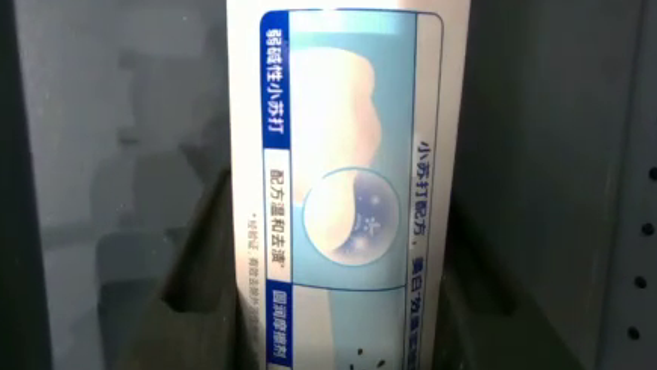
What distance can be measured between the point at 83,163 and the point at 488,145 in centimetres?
15.5

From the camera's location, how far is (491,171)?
0.701 feet

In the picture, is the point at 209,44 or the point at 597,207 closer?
the point at 209,44

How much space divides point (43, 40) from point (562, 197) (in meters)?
0.213

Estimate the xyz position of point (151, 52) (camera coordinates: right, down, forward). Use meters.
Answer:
(-0.050, -0.037, 0.136)

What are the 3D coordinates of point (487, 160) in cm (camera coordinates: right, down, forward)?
(6.4, -1.0, 21.2)

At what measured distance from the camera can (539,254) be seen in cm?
23.1

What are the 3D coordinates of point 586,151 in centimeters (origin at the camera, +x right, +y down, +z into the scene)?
(11.2, -1.4, 23.1)

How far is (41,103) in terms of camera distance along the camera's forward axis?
12.6cm

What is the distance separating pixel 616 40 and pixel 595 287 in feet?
0.361

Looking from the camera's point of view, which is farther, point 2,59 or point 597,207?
point 597,207

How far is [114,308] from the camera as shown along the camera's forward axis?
0.457 ft

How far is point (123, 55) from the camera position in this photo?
0.435 feet

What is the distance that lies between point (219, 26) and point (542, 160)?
0.500ft

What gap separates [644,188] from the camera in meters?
0.230

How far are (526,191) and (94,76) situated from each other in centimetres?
17.8

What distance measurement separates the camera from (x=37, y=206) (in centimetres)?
12.9

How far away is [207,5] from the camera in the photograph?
140 millimetres

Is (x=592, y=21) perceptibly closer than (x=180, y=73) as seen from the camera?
No

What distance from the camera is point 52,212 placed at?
0.427 ft

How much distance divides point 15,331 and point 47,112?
2.45 inches
